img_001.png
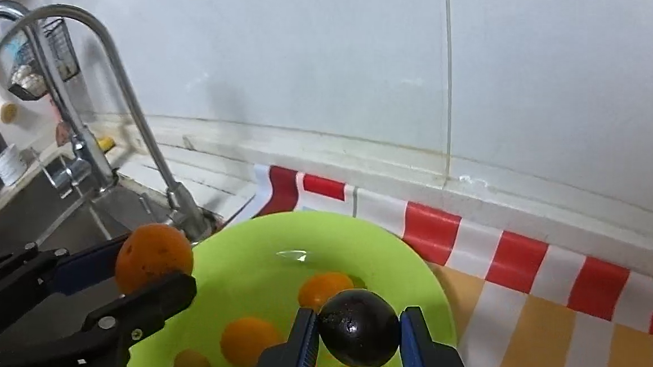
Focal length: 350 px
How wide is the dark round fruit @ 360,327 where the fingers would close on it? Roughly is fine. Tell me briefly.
I'd put it at 0.03 metres.
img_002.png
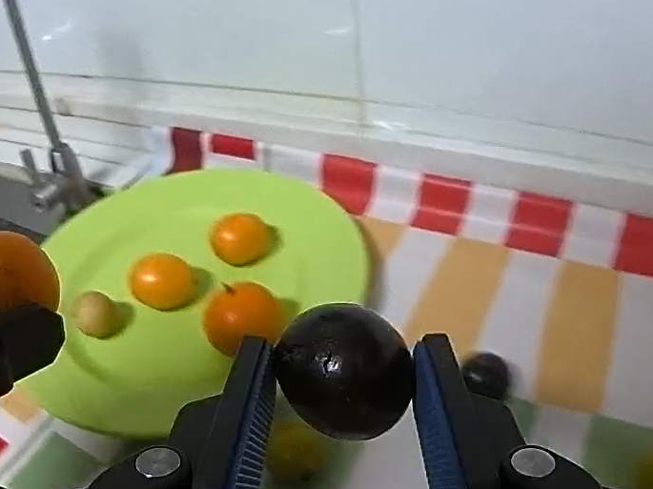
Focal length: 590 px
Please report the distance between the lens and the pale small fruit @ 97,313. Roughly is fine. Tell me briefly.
0.30 metres, roughly.
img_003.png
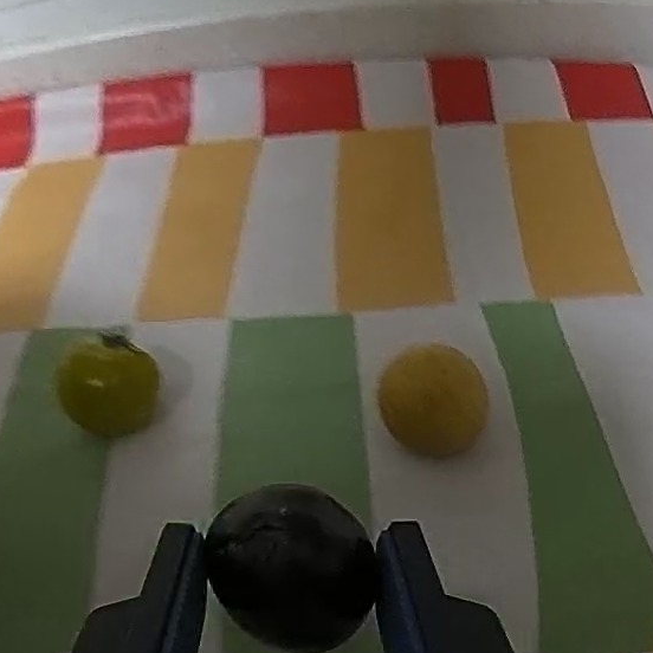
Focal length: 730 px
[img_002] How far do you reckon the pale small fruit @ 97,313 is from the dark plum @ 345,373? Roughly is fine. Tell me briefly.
Approximately 0.24 metres.
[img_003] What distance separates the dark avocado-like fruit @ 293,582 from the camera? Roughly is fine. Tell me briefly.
Estimated at 0.11 metres.
